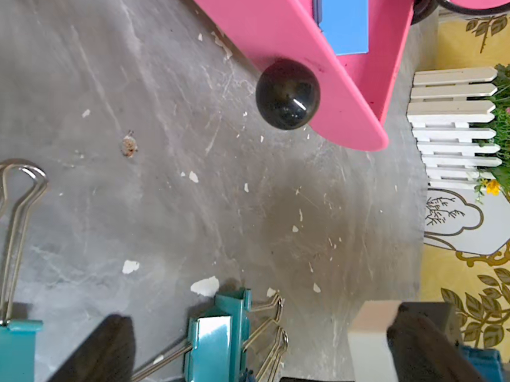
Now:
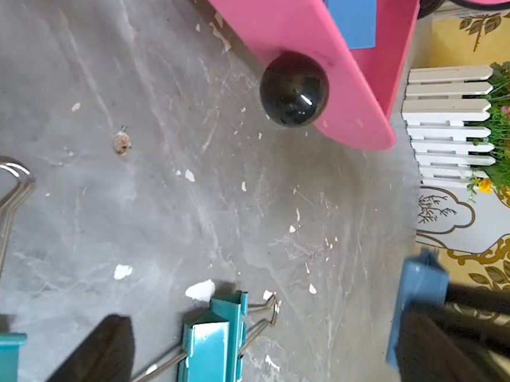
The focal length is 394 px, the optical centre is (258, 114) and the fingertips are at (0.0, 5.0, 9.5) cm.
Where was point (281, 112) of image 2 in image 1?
[276, 116]
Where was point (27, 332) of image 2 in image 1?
[43, 320]
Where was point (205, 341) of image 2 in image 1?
[210, 334]
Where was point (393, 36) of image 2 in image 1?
[387, 41]
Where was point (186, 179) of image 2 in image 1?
[190, 180]
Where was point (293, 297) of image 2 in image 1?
[297, 295]
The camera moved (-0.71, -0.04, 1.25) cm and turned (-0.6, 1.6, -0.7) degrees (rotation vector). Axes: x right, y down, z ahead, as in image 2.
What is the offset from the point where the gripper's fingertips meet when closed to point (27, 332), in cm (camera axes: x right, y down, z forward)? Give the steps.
Match in image 1: (43, 320)
Lens distortion: small
Corrected for the turn = (43, 320) rotated by (0.6, -1.6, 0.7) degrees = (27, 315)
Disparity in y = 315 - 332 = -17 px
Pixels from centre = 315 - 114 = 201 px
Depth = (focal length * move down - pixels from centre * move ahead) / disparity = (394 * (-0.04) - 201 * 1.25) / (-17) = (-15.76 - 251.25) / (-17) = -267.01 / (-17) = 15.7 cm
Right of the camera ~ -9.2 cm
Down from the camera ~ 8.2 cm
From the fingertips = (right, down, depth) - fingertips = (-9.2, 8.2, 15.7) - (0.0, 5.0, 9.5) = (-9.2, 3.2, 6.2) cm
Would the fingertips close on that exact spot? no
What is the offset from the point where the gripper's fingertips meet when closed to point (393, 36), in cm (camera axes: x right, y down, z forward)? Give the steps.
Match in image 1: (387, 41)
Lens distortion: small
Corrected for the turn = (387, 41) rotated by (0.6, -1.6, 0.7) degrees = (376, 39)
Disparity in x = 376 - 393 = -17 px
Pixels from centre = 376 - 258 = 118 px
Depth = (focal length * move right - pixels from centre * move ahead) / disparity = (394 * (-0.71) - 118 * 1.25) / (-17) = (-279.74 - 147.5) / (-17) = -427.24 / (-17) = 25.1 cm
Right of the camera ~ 8.6 cm
Down from the camera ~ -4.7 cm
From the fingertips = (right, down, depth) - fingertips = (8.6, -4.7, 25.1) - (0.0, 5.0, 9.5) = (8.6, -9.7, 15.6) cm
Would the fingertips close on that exact spot? no
